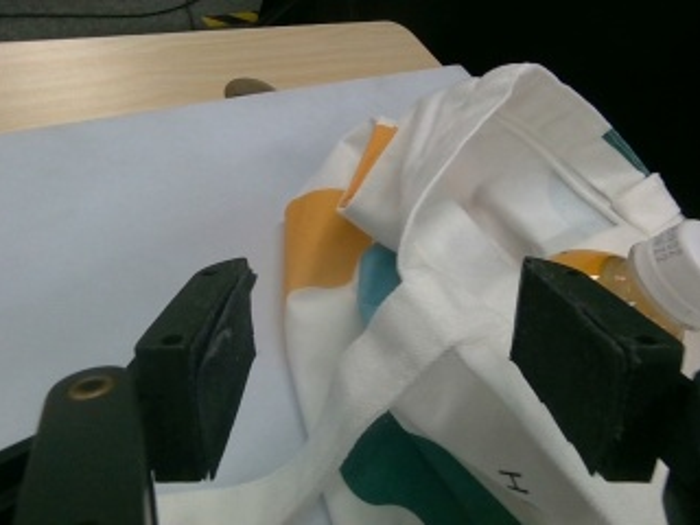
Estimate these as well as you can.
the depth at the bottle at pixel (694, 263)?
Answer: 5.5 in.
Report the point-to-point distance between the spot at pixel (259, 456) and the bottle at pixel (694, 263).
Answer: 7.4 in.
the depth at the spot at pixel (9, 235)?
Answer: 9.0 in.
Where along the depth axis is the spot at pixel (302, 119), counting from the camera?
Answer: 14.1 in.
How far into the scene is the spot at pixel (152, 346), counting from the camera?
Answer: 2.7 in.
